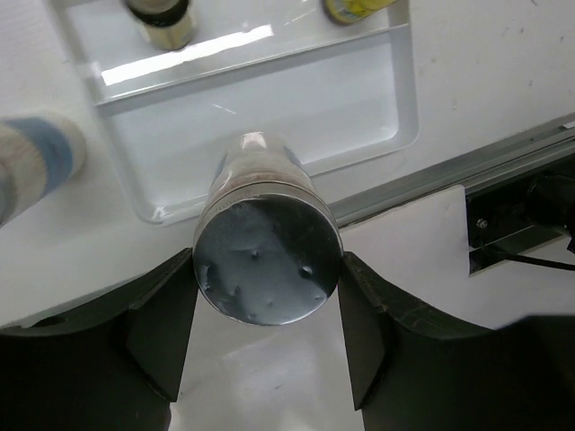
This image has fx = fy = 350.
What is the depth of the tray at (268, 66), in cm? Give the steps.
True size ~ 28.9 cm
Edges: (97, 111), (416, 111)
Size in pixels = 416 - 97 = 319 px
Depth = focal length * true size / size in pixels = 350 * 28.9 / 319 = 31.7 cm
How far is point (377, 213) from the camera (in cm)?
39.3
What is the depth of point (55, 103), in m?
0.289
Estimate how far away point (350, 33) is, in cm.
31.4
